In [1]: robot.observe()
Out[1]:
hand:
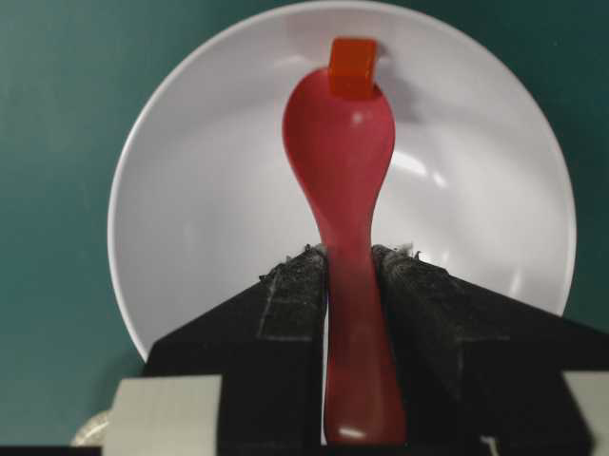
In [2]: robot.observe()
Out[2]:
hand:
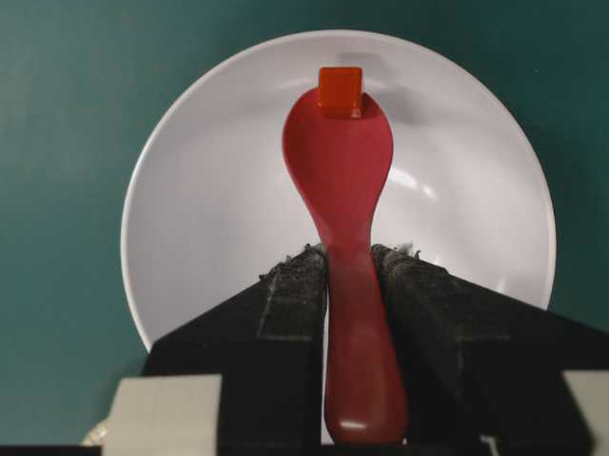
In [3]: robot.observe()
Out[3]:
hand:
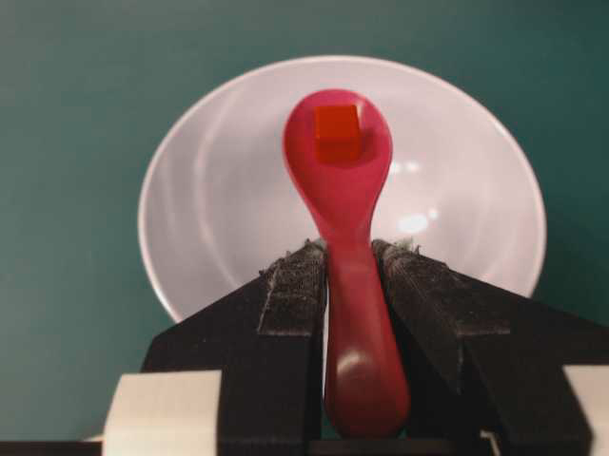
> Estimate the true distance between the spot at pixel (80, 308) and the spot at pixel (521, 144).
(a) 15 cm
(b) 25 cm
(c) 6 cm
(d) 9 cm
b
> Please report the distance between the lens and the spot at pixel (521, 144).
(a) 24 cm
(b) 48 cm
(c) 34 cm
c
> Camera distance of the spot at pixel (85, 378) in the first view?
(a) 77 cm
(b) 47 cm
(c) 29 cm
c
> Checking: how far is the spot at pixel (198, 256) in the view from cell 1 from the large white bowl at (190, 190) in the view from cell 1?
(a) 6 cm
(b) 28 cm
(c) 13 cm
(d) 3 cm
d
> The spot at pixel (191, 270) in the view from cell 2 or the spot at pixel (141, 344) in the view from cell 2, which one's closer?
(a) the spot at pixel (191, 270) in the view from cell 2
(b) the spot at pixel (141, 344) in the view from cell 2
a
